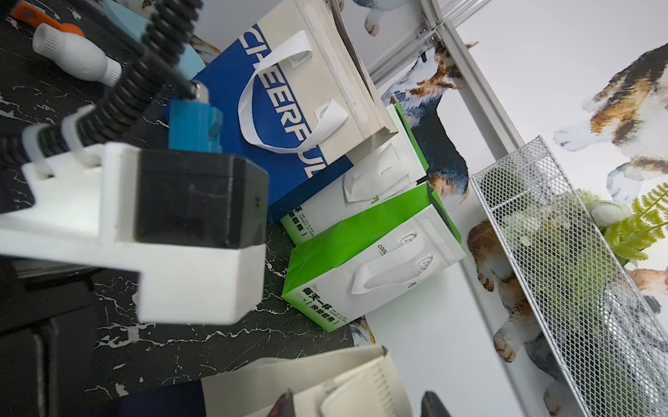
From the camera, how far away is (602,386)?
0.315 meters

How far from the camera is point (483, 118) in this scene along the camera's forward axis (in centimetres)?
60.5

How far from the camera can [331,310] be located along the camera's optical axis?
485 mm

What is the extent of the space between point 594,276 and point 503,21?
1.708 feet

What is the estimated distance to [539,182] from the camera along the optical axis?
0.403 m

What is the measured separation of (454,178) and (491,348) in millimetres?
296

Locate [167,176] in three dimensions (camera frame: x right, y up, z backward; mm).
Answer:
(-45, 8, -91)

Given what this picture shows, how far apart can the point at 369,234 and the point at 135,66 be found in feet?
1.213

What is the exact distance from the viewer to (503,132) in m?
0.541

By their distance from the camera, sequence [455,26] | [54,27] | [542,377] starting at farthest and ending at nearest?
[455,26]
[542,377]
[54,27]

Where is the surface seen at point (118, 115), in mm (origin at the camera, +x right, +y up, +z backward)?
(-61, 25, -98)

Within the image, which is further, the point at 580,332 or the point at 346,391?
the point at 580,332

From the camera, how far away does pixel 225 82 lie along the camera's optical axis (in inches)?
16.59

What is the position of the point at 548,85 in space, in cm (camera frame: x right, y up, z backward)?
(39.2, 20.7, -55.0)

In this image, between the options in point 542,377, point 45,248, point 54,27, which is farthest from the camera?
point 542,377

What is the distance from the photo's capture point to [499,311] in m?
0.492

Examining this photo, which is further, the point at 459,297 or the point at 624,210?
the point at 459,297

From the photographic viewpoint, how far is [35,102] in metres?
0.346

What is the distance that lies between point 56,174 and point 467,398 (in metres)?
0.577

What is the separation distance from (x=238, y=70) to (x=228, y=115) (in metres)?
0.053

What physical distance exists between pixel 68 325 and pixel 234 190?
0.275 feet

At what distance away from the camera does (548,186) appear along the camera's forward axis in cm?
39.5

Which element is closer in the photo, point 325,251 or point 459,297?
point 325,251
